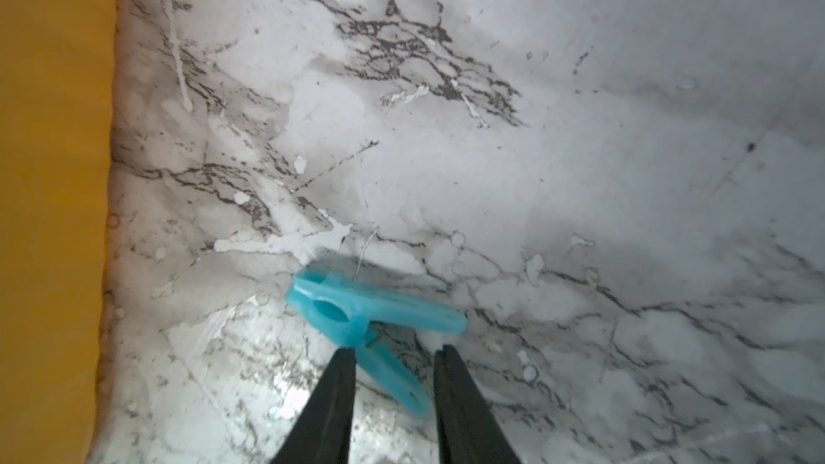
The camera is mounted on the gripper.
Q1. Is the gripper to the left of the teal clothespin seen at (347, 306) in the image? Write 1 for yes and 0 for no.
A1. 0

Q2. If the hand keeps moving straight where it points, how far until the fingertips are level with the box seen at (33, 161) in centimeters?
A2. 1.1 centimetres

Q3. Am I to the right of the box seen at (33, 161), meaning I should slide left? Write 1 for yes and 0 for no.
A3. 1

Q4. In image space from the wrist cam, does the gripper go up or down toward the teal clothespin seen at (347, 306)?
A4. Up

